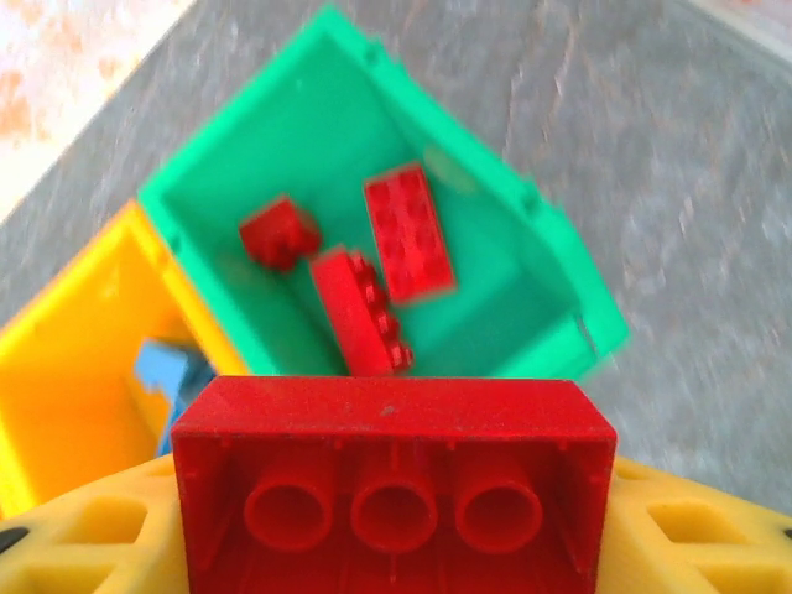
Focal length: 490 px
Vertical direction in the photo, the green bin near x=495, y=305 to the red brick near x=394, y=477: down.
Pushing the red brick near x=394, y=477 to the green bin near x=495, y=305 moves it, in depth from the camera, farther
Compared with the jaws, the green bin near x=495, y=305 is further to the right in the image.
